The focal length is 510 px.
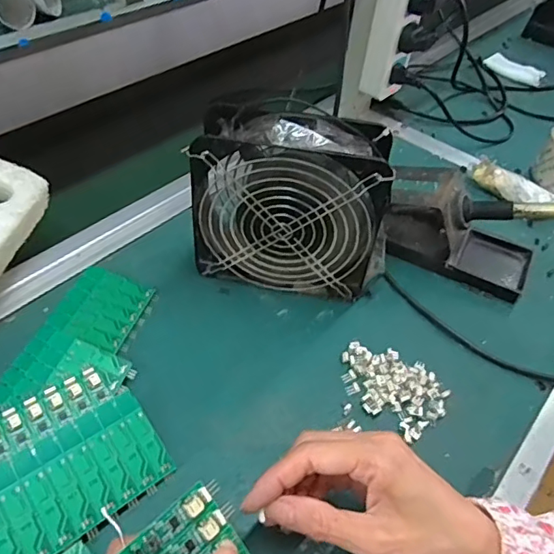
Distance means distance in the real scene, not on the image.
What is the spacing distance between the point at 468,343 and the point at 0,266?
0.38m

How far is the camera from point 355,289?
454 millimetres

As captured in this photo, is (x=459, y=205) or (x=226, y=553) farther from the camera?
(x=459, y=205)

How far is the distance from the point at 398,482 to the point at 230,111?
28.8 centimetres

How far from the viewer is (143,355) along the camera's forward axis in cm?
41.2

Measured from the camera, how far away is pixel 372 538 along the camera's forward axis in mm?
266

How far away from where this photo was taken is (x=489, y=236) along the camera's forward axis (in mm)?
520

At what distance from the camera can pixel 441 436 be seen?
0.39 meters

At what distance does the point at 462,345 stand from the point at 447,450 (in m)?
0.10

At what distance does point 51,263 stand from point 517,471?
42.1 centimetres

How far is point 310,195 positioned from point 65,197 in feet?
0.91

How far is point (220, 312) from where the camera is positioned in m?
0.45

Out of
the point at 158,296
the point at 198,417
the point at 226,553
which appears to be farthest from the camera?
the point at 158,296

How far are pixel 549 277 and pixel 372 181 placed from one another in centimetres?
24.5

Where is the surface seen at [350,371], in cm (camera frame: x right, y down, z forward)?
(5.9, 7.5, 41.3)

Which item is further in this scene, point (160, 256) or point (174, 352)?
point (160, 256)

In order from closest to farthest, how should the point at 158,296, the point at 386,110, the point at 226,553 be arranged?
the point at 226,553
the point at 158,296
the point at 386,110

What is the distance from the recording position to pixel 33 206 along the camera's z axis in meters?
0.42

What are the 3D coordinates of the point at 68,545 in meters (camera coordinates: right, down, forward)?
(-0.123, 0.158, 0.304)

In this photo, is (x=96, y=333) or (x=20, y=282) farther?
(x=20, y=282)

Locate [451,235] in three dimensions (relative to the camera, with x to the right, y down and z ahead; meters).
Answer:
(0.159, -0.038, 0.471)

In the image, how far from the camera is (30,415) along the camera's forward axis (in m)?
0.35

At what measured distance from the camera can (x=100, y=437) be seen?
1.113 feet
